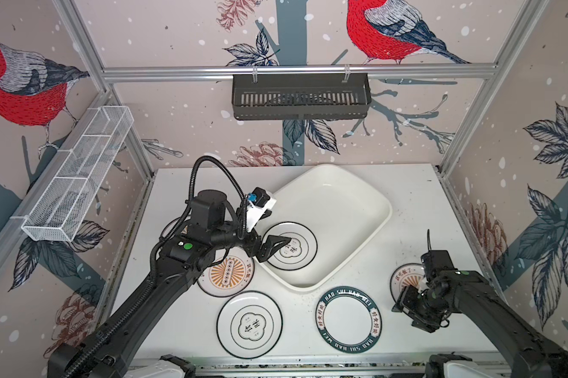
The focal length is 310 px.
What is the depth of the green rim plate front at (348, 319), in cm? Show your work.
Edge pixels: (324, 343), (372, 295)
Physical size ~ 19.1 cm
Size in pixels = sqrt((372 - 324)**2 + (343 - 295)**2) = 68 px
Distance = focal length * physical size / size in pixels = 310 * 19.1 / 68 = 87.1 cm
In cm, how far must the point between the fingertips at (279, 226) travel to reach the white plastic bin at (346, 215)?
41.8
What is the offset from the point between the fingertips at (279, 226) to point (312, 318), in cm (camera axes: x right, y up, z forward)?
9.0, -26.9, 11.4
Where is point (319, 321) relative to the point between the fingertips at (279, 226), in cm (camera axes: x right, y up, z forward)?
10.9, -27.1, 10.3
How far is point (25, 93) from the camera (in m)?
0.709
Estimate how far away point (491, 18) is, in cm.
85.1
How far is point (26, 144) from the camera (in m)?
0.700
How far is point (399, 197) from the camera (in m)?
1.148
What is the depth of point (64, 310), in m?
0.808
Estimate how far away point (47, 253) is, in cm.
75.8
